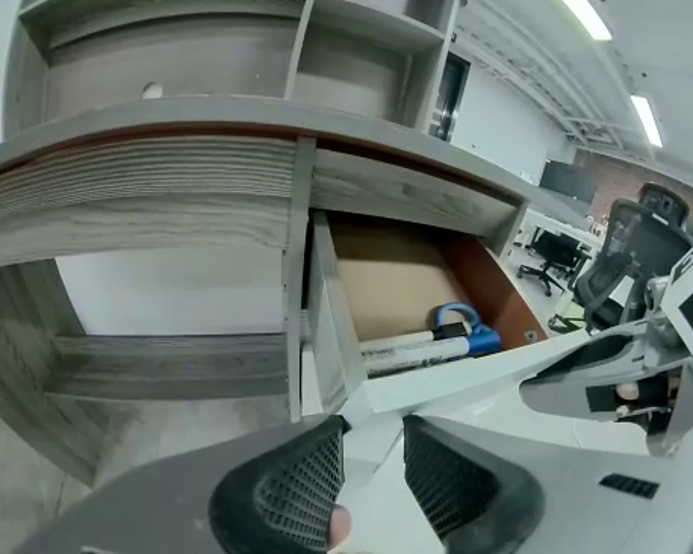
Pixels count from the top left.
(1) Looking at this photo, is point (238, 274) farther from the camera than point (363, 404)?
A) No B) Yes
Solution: B
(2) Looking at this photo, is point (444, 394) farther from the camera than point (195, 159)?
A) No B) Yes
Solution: A
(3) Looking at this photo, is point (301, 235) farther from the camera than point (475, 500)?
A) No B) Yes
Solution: B
